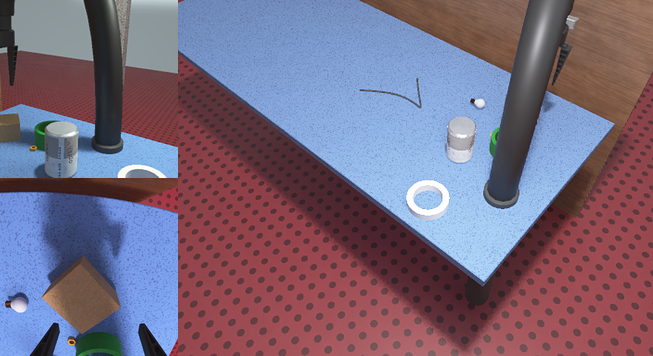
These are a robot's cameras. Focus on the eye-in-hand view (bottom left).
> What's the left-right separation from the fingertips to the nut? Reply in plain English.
2.3 in to the left.
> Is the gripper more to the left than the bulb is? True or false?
false
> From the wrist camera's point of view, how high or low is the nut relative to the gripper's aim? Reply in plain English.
Shift 5.7 in down to line up.
